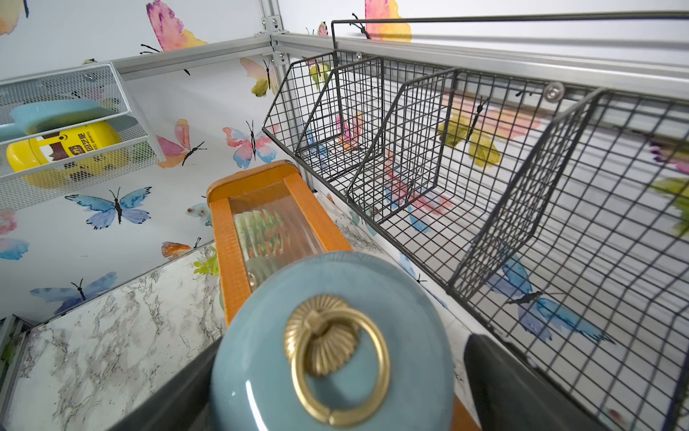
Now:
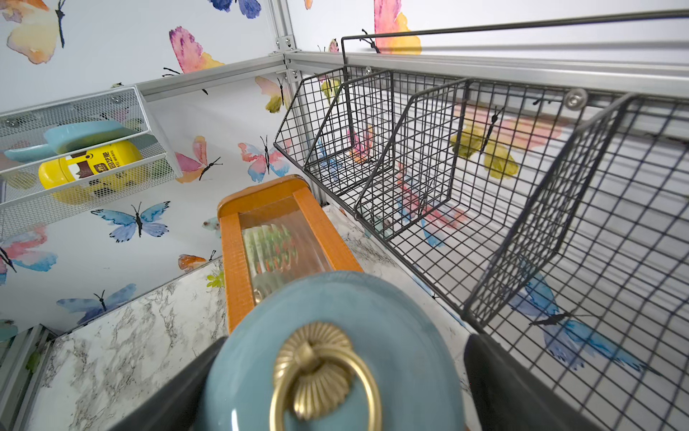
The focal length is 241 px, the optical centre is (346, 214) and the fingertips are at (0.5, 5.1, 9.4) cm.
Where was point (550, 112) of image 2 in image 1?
[531, 104]
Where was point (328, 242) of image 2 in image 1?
[320, 227]
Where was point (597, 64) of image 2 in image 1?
[574, 60]
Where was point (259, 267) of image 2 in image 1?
[252, 251]
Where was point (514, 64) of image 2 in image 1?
[499, 56]
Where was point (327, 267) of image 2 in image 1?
[320, 250]
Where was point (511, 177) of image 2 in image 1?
[493, 165]
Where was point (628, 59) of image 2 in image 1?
[600, 56]
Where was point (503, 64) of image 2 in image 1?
[489, 55]
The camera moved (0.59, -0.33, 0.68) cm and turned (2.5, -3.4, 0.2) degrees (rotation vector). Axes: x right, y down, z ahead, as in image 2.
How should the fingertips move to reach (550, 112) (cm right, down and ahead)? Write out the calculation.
Match in image 1: (531, 104)
Lens distortion: small
With the camera's turn undone = (531, 104) rotated by (-2.5, 3.4, -0.2) degrees = (551, 111)
Parallax in x = 551 - 550 = 1 px, too small to triangulate
Depth: about 19.3 cm
Right of the camera: about 16.4 cm
Down from the camera: about -7.6 cm
From the fingertips = (right, down, depth) - fingertips = (16.4, -7.6, 19.3) - (0.5, 5.1, 9.4) = (15.9, -12.7, 9.9) cm
Between the fingers? no
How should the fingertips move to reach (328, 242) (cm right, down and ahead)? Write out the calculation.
Match in image 1: (320, 227)
Lens distortion: small
With the camera's turn undone = (320, 227) rotated by (-2.5, 3.4, -0.2) degrees = (334, 238)
Parallax in x = 334 - 328 = 6 px, too small to triangulate
Depth: about 22.3 cm
Right of the camera = (x - centre x) * depth / focal length = (328 - 346) * 22.3 / 241 = -1.7 cm
Down from the camera = (y - centre y) * depth / focal length = (242 - 214) * 22.3 / 241 = 2.6 cm
From the fingertips = (right, down, depth) - fingertips = (-1.7, 2.6, 22.3) - (0.5, 5.1, 9.4) = (-2.2, -2.5, 12.9) cm
Between the fingers? no
